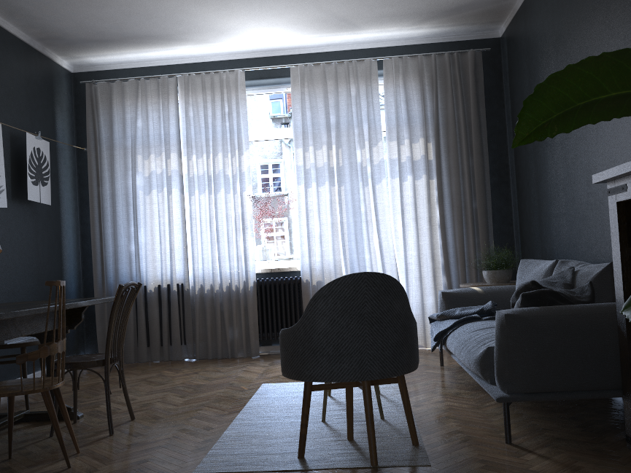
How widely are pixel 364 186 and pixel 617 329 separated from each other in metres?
3.51

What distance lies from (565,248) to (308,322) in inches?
107

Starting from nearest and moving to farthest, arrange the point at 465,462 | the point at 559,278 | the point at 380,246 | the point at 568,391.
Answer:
the point at 465,462
the point at 568,391
the point at 559,278
the point at 380,246

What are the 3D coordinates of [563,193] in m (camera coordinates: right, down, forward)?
(1.80, -0.31, 4.70)

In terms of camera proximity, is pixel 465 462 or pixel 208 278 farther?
pixel 208 278

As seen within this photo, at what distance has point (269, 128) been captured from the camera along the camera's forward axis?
21.8 ft

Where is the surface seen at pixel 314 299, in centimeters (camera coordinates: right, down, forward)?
(-1, 26, 272)

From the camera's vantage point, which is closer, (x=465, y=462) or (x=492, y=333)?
(x=465, y=462)

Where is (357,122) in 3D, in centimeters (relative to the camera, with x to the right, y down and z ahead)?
(40, -109, 618)

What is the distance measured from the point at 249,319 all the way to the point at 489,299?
2.34m

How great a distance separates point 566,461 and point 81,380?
13.3 ft

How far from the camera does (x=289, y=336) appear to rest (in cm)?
283

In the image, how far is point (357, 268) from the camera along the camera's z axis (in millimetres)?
6127

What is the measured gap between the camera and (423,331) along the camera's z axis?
6.07 meters

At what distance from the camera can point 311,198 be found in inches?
242

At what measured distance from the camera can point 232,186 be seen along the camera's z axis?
6.24 metres

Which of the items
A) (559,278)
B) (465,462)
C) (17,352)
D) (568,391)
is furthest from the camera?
(17,352)

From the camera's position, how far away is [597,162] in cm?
401

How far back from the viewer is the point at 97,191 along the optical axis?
250 inches

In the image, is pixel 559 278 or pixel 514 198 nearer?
pixel 559 278

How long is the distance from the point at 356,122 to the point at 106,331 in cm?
315

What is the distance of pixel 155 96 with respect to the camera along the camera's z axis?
20.8ft

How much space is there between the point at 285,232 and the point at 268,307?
2.72 ft
